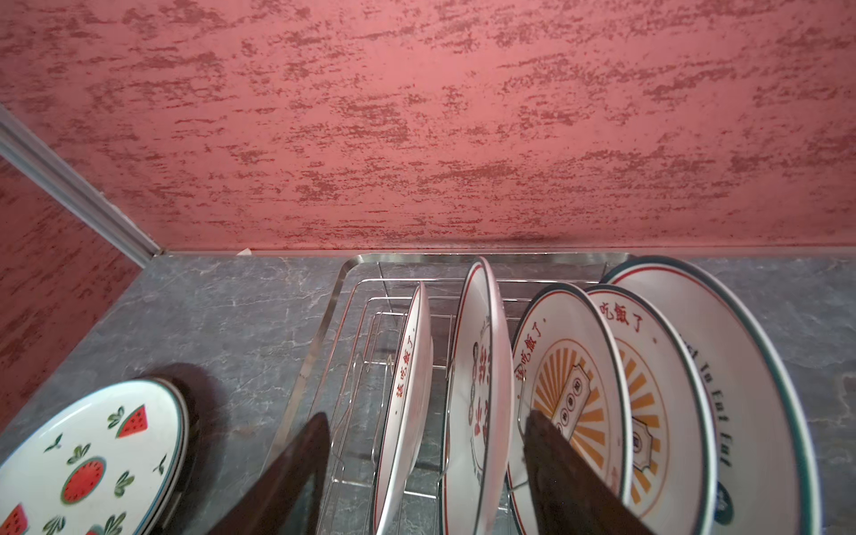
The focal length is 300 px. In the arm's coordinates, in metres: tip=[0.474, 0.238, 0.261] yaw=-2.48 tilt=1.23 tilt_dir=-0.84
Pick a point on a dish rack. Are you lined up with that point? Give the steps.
Dish rack: pixel (364, 318)
Going straight down, the gripper lands at: (472, 515)
Gap right in the picture ≈ -0.125 m
Gap up in the picture ≈ 0.207 m
Picture right, in the arm's axes = (cos(yaw), sin(yaw)) = (cos(-2.48), sin(-2.48)) = (-0.789, -0.614)
Picture up, in the arm's axes = (-sin(yaw), cos(yaw)) = (0.614, -0.789)
Move = gap right * picture right + gap up * picture up = -0.125 * (-0.789, -0.614) + 0.207 * (0.614, -0.789) = (0.226, -0.087) m
Goal = tip + move = (0.474, 0.238) + (0.226, -0.087) = (0.700, 0.151) m
Length of the move = sqrt(0.226^2 + (-0.087)^2) = 0.242 m
Lined up (within 0.02 m)? 0.242 >= 0.02, so no
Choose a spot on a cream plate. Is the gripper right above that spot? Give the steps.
Cream plate: pixel (569, 377)
Going straight down, the gripper lands at: (472, 515)
Gap right in the picture ≈ 0.086 m
Gap up in the picture ≈ 0.063 m
Picture right, in the arm's axes = (cos(yaw), sin(yaw)) = (cos(-2.48), sin(-2.48)) = (-0.789, -0.614)
Picture up, in the arm's axes = (-sin(yaw), cos(yaw)) = (0.614, -0.789)
Move = gap right * picture right + gap up * picture up = 0.086 * (-0.789, -0.614) + 0.063 * (0.614, -0.789) = (-0.029, -0.103) m
Goal = tip + move = (0.474, 0.238) + (-0.029, -0.103) = (0.445, 0.135) m
Length of the move = sqrt((-0.029)^2 + (-0.103)^2) = 0.107 m
Lined up (within 0.02 m)? 0.107 >= 0.02, so no
